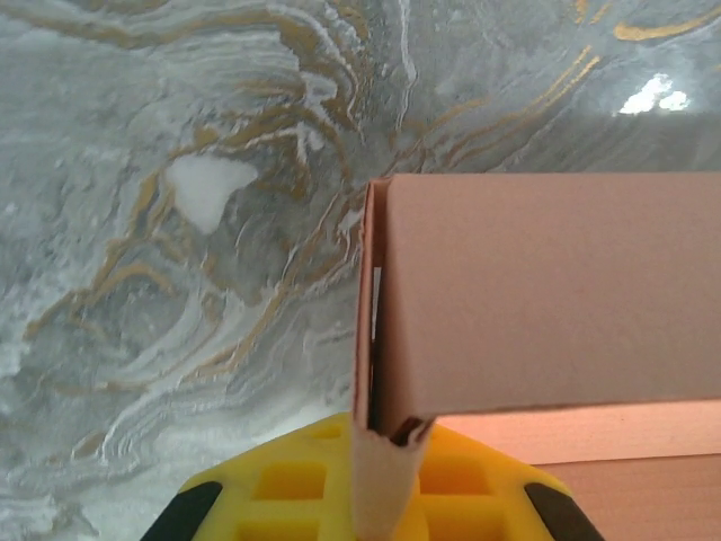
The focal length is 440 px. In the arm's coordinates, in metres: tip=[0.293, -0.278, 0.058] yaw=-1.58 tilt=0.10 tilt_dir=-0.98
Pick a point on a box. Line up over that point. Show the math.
Box: pixel (541, 316)
Spot straight below the gripper: (359, 335)
Gap right in the image ≈ 0.017 m
Gap up in the image ≈ 0.044 m
Image right, in the arm's axes = (cos(yaw), sin(yaw)) = (cos(-1.58), sin(-1.58)) = (-0.009, -1.000)
Image up, in the arm's axes = (-sin(yaw), cos(yaw)) = (1.000, -0.009)
Move = gap right × image right + gap up × image up = 0.017 × (-0.009, -1.000) + 0.044 × (1.000, -0.009) = (0.044, -0.017) m
Goal = tip + move = (0.293, -0.278) + (0.044, -0.017) = (0.337, -0.295) m
Distance to move = √(0.044² + (-0.017)²) = 0.047 m
Lined up to begin with (within 0.02 m)? 0.047 ≥ 0.02, so no
